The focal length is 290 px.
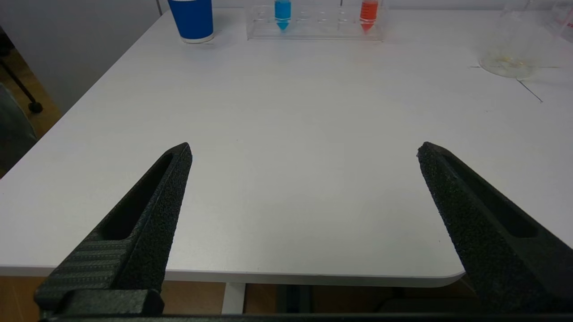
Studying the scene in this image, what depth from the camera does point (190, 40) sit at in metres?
0.509

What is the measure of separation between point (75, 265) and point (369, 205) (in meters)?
0.227

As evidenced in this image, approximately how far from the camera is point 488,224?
0.078m

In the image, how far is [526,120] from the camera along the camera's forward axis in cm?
34.1

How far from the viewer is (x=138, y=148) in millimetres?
314

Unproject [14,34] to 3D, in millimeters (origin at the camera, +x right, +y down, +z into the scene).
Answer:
(-696, -322, 743)

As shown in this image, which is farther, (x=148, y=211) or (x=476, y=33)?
(x=476, y=33)

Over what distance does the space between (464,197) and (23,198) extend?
1.142 feet

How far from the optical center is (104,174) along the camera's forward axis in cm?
28.6

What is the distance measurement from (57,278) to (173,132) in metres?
0.285

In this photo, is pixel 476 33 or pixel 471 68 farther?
pixel 476 33

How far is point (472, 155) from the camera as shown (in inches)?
11.75

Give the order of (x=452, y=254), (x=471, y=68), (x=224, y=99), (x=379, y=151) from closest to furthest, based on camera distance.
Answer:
(x=452, y=254) → (x=379, y=151) → (x=224, y=99) → (x=471, y=68)

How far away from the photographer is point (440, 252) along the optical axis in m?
0.224

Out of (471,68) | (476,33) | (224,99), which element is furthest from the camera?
(476,33)

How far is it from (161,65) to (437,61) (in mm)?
439

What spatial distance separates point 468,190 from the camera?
9.0 centimetres

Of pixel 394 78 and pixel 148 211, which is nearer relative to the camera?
pixel 148 211

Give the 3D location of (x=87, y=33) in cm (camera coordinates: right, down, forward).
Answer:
(-50.3, -32.2, 73.2)

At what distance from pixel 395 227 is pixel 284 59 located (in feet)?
1.068

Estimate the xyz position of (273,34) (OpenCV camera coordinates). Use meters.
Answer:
(-0.018, -0.231, 0.536)

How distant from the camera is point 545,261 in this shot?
0.217 ft

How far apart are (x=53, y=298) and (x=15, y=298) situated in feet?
3.990
